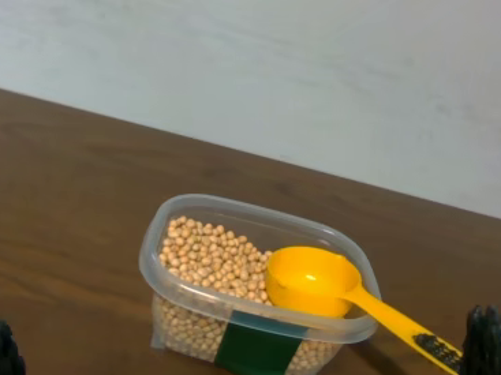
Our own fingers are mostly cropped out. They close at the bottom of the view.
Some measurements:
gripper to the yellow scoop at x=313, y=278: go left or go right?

That's right.

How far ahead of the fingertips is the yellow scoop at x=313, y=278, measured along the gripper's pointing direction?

19.7 cm more.

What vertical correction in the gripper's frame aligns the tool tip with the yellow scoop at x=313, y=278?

It's 10.7 cm down in the gripper's frame.

